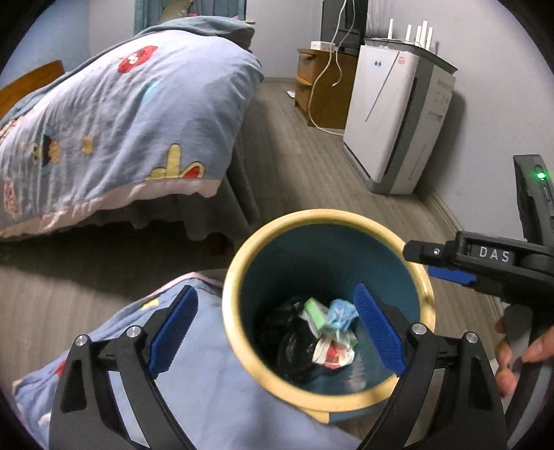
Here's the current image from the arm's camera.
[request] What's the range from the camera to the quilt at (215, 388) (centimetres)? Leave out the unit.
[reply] 16.7
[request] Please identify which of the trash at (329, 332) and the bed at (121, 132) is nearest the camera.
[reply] bed
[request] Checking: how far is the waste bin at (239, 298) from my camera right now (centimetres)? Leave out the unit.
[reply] 21.7
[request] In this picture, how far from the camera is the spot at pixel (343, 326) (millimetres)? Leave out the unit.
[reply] 337
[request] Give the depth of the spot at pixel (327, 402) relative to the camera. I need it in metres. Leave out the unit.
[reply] 0.142
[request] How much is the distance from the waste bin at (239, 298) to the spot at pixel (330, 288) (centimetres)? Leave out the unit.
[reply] 24.2
